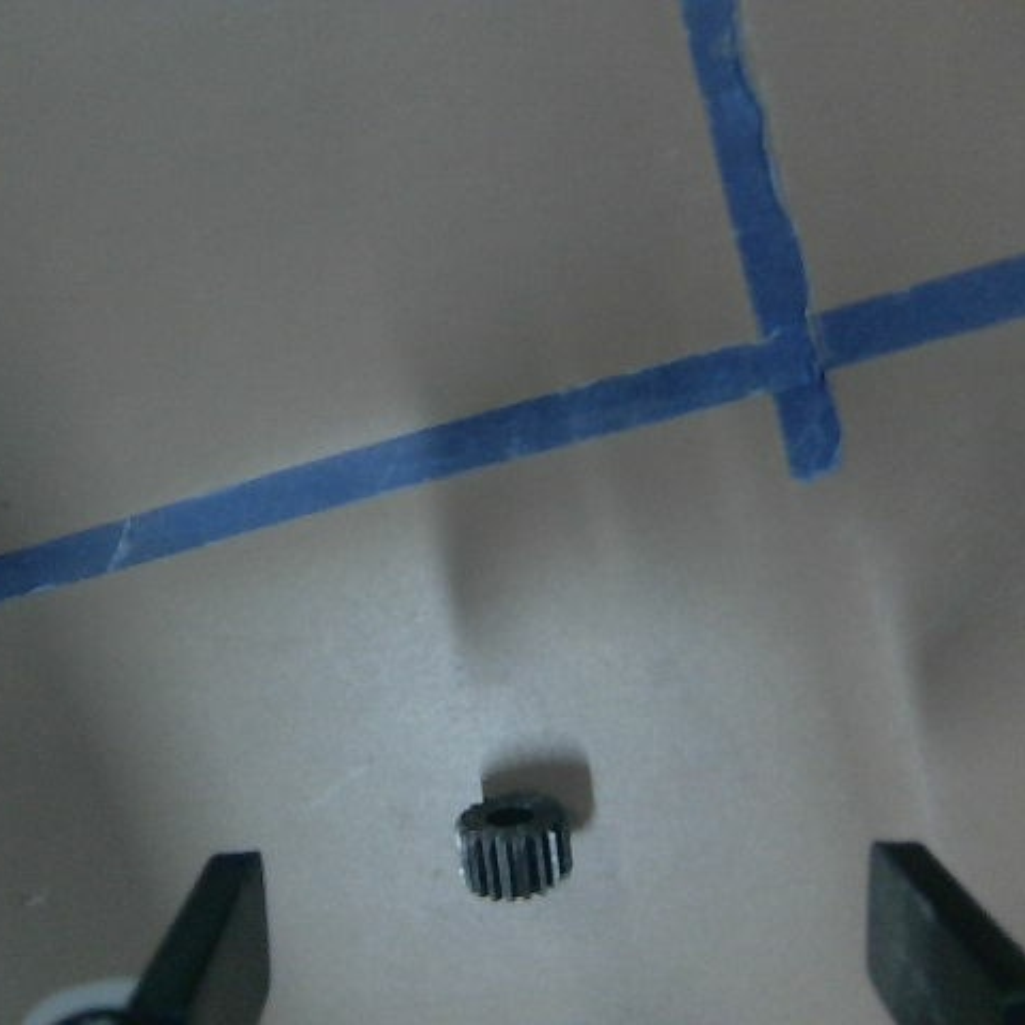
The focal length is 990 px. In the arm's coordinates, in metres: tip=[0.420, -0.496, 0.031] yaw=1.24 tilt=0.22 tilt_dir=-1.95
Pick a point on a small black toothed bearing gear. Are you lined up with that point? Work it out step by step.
Small black toothed bearing gear: pixel (513, 838)
Spot straight below the gripper: (589, 786)
Offset right in the image ≈ -0.013 m
Offset up in the image ≈ -0.005 m
Image right, in the arm's axes = (cos(yaw), sin(yaw)) = (cos(1.24), sin(1.24)) = (0.325, 0.946)
Image up, in the arm's axes = (-sin(yaw), cos(yaw)) = (-0.946, 0.325)
Move = offset right × image right + offset up × image up = -0.013 × (0.325, 0.946) + (-0.005) × (-0.946, 0.325) = (0.001, -0.014) m
New position = tip + move = (0.420, -0.496) + (0.001, -0.014) = (0.421, -0.510) m
Distance to move = √(0.001² + (-0.014)²) = 0.014 m
Lined up (within 0.02 m)? 0.014 < 0.02, so yes
